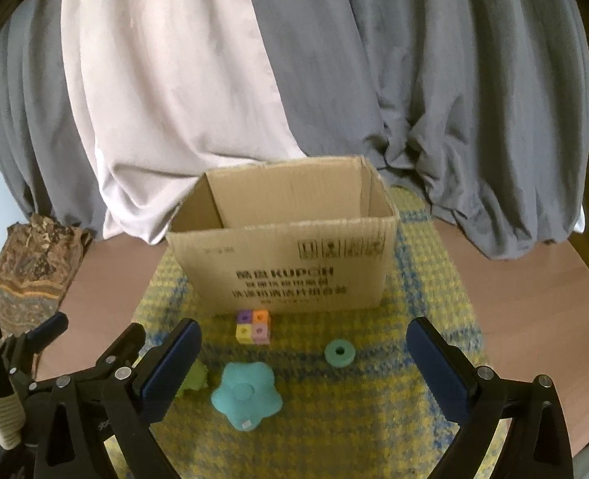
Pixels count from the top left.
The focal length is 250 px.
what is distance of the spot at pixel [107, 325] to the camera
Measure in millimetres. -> 329
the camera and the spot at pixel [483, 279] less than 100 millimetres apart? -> No
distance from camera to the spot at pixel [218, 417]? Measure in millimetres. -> 218
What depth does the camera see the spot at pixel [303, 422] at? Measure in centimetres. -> 20.8
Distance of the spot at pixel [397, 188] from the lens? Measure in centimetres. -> 53.3
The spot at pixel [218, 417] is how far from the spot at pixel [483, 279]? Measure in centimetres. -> 42.5
